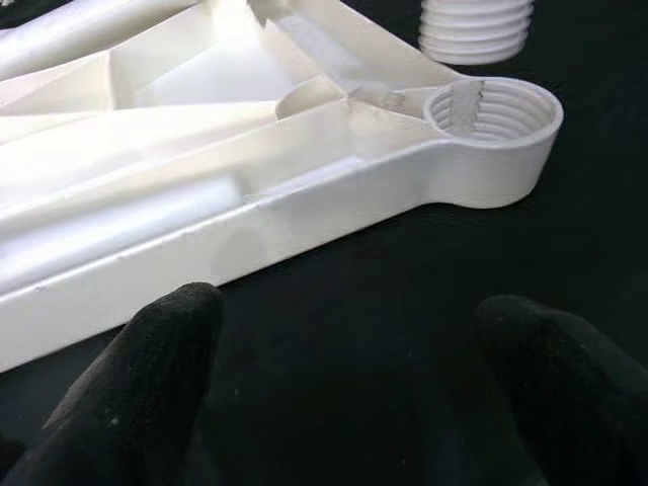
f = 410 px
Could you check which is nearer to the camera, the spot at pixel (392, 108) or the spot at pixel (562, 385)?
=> That would be the spot at pixel (562, 385).
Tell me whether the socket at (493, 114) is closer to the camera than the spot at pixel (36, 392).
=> No.
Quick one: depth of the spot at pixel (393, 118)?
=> Roughly 159 millimeters.
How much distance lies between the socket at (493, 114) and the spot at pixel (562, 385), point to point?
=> Around 137 millimeters, point to point.
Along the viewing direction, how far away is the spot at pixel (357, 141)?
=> 166 millimeters, roughly.
